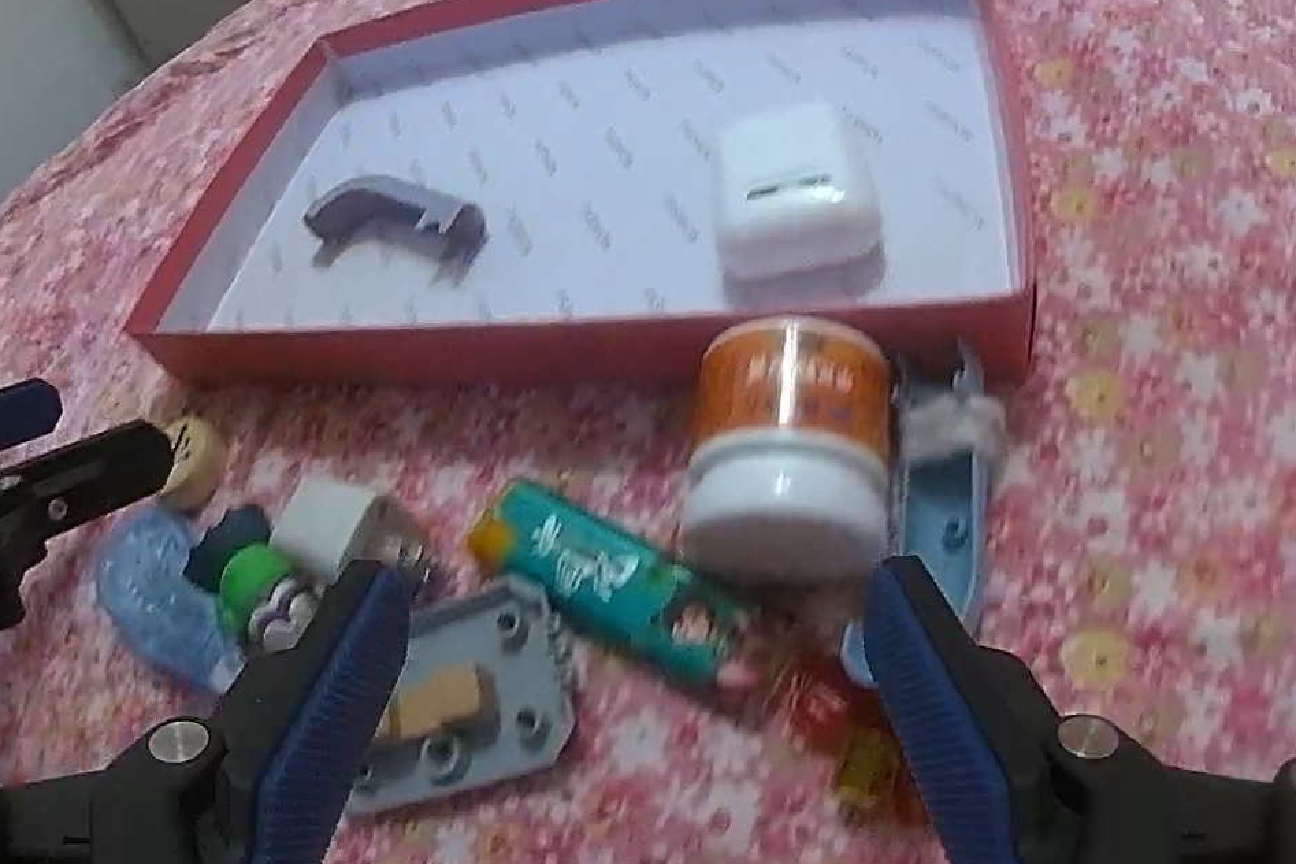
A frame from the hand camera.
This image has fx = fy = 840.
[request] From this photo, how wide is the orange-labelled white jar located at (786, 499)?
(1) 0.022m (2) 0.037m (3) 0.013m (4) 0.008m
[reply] (2)
